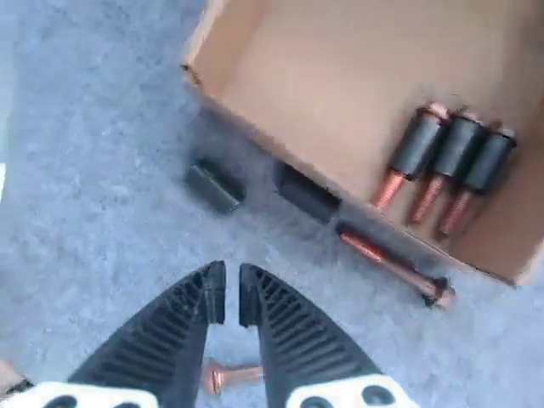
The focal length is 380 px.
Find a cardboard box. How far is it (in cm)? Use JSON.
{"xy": [329, 76], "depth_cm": 24.3}
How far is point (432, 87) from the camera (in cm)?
24.1
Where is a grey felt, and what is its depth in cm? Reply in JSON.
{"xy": [103, 225], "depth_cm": 24.6}
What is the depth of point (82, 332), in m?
0.246
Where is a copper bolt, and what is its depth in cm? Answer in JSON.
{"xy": [435, 291], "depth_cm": 23.0}
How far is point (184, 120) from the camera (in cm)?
24.5
